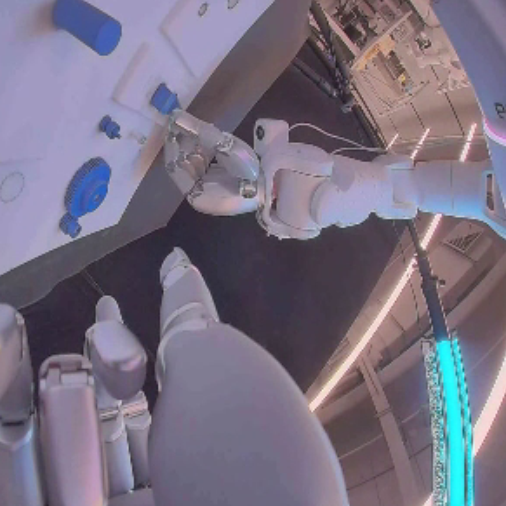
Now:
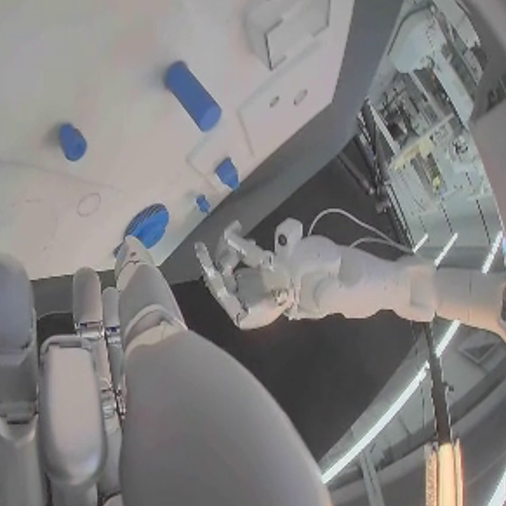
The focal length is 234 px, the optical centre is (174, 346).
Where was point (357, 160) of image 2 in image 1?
[315, 64]
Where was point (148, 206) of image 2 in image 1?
[83, 164]
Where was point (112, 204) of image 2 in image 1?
[38, 176]
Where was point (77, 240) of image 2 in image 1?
[12, 229]
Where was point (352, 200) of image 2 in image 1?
[316, 107]
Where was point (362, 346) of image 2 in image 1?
[346, 253]
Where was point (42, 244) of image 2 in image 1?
out of view
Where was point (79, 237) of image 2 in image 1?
[13, 224]
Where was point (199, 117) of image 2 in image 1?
[94, 41]
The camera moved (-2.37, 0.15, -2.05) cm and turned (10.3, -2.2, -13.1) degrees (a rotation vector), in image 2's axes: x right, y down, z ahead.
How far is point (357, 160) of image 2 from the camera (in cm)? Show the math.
Same point in image 1: (315, 64)
Lens distortion: too large to triangulate
Depth: about 54.2 cm
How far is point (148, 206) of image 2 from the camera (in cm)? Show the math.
Same point in image 1: (83, 164)
Lens distortion: too large to triangulate
Depth: about 25.1 cm
